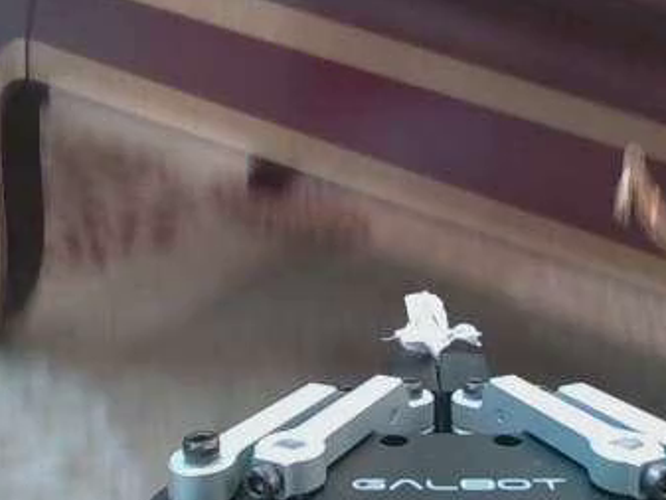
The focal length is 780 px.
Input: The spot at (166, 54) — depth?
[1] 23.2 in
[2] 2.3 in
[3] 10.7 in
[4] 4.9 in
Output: [1]
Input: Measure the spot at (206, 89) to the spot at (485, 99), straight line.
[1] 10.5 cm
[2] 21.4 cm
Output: [2]
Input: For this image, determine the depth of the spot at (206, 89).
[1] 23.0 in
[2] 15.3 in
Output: [1]
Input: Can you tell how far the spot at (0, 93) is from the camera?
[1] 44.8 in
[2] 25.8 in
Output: [2]
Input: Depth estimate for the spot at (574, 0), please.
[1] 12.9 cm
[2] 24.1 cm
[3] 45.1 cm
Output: [3]
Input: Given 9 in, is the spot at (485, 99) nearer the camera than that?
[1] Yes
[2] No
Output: [2]
